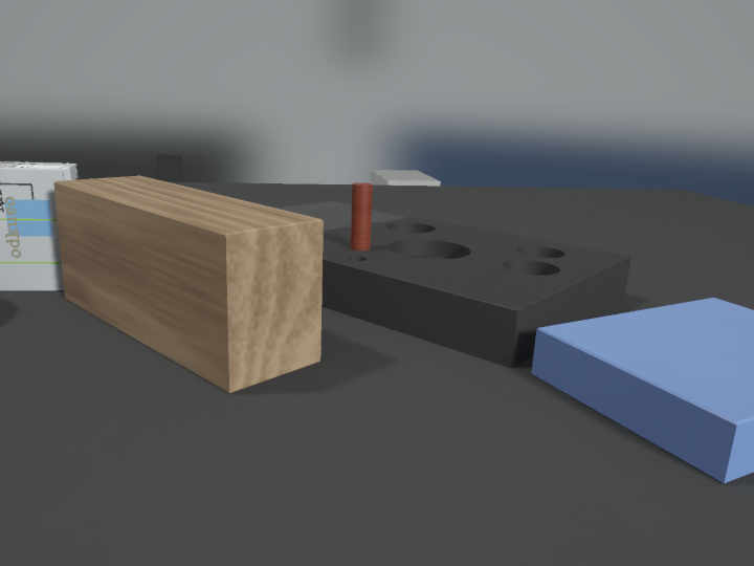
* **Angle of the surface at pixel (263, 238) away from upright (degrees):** 0°
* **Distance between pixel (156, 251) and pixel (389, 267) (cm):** 13 centimeters
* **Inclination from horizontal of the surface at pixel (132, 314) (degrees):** 90°
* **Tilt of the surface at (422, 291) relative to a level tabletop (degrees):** 89°
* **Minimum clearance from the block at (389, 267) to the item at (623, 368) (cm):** 1 centimeter
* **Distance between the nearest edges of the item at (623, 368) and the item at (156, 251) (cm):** 10 centimeters
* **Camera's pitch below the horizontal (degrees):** 16°
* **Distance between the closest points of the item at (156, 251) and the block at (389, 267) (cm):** 5 centimeters
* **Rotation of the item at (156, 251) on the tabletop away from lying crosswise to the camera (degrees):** 43°
